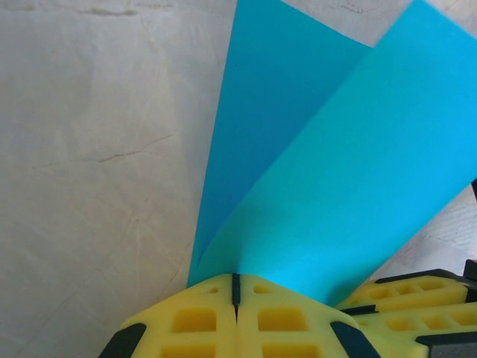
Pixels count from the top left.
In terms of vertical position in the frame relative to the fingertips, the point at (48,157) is further up.
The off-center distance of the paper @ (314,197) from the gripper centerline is 0.027m to the right.
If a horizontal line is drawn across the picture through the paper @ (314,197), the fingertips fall below it.
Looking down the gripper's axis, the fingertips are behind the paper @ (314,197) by 0.019m.
